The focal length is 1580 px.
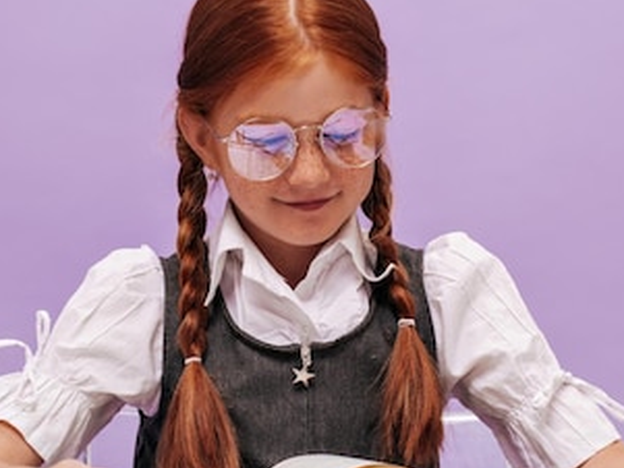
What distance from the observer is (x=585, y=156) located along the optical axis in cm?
239

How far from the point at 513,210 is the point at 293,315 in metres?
0.88

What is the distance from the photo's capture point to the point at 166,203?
2282 mm

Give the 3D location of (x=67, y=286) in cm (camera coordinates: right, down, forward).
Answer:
(-35, 8, 227)

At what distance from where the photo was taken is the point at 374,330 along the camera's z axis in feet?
5.14

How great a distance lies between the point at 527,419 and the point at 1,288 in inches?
39.1

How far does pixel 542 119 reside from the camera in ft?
7.84

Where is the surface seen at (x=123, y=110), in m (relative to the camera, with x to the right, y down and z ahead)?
(-0.27, -0.18, 2.29)

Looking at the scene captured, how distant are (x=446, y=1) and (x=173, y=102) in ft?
2.91

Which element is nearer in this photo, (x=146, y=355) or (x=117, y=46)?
(x=146, y=355)

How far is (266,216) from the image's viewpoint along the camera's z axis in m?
1.47

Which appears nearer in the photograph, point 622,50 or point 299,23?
point 299,23

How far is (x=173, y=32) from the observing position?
91.5 inches

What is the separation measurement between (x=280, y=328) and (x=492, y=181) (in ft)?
2.90

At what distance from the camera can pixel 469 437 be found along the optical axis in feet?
5.19

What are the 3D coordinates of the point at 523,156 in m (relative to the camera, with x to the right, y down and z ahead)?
(0.32, -0.12, 2.38)

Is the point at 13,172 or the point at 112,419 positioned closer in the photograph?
the point at 112,419

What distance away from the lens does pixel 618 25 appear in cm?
243

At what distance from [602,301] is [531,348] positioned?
873mm

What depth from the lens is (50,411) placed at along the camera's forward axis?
4.85 feet

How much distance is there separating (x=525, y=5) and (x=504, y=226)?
1.14ft
